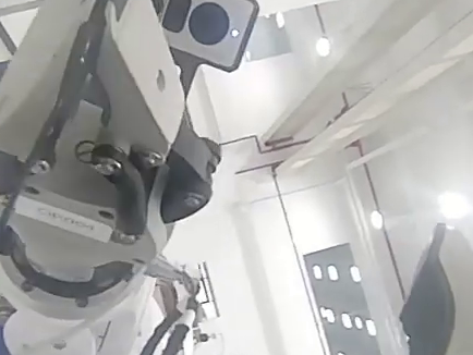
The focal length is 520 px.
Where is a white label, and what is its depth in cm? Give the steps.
Position in the image: (97, 230)
Edge pixels: (16, 204), (111, 234)
Size in the image = sqrt((111 - 16)^2 + (234 - 204)^2) = 100 px
Physical size: about 3.5 cm
Depth = focal length * physical size / size in the image = 520 * 3.5 / 100 = 18.2 cm
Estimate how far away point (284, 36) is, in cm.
796.2
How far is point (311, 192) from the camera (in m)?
8.407
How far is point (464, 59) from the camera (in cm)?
665.8
